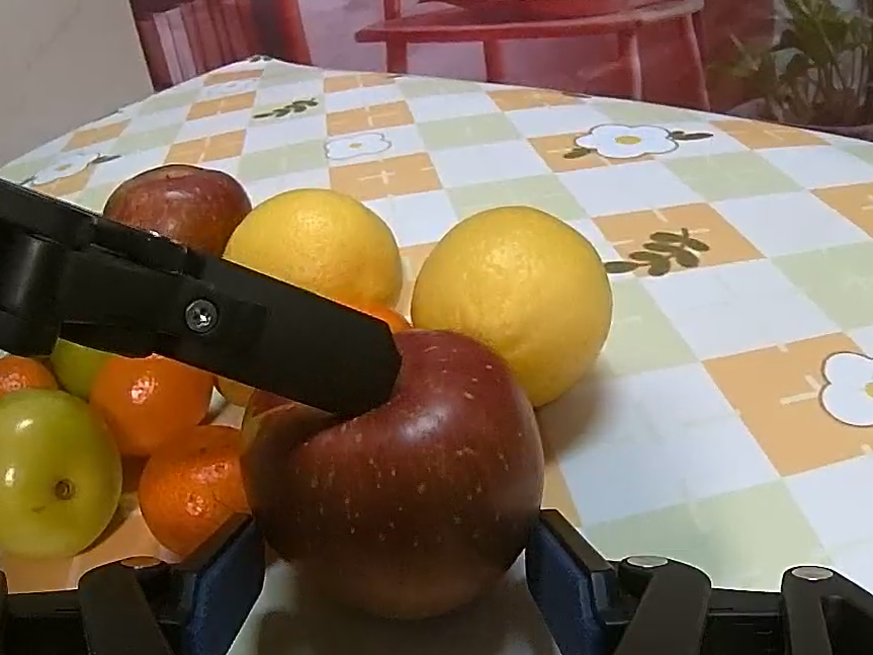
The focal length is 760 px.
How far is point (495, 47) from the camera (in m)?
0.92
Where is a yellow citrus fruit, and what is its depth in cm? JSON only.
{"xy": [511, 278], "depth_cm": 19.2}
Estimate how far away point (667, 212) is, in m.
0.31
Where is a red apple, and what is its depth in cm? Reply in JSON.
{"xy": [405, 507], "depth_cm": 11.8}
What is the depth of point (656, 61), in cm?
93.1
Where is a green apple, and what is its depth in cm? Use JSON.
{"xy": [38, 466], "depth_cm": 17.9}
